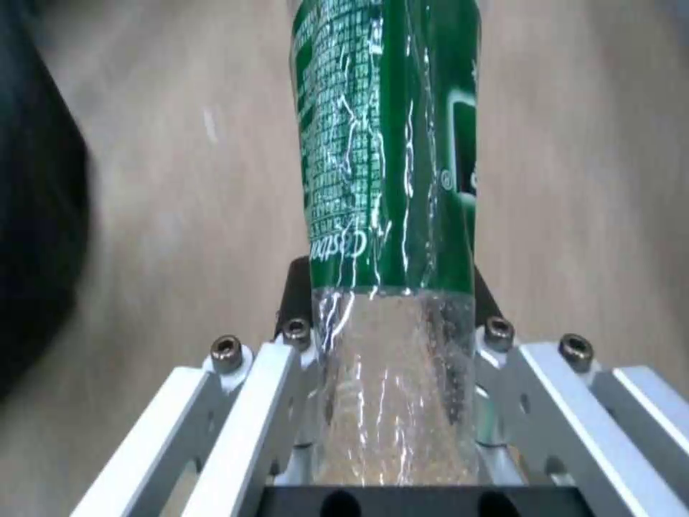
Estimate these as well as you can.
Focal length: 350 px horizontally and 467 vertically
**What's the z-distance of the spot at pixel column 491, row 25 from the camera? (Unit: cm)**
74.5 cm

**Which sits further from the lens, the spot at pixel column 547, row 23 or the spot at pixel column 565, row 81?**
the spot at pixel column 547, row 23

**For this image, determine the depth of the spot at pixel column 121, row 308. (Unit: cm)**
47.7 cm

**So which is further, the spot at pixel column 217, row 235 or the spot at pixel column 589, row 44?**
the spot at pixel column 589, row 44

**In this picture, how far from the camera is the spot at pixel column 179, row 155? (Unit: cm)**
63.1 cm

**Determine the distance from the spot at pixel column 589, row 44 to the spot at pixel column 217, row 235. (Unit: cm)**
74.6 cm

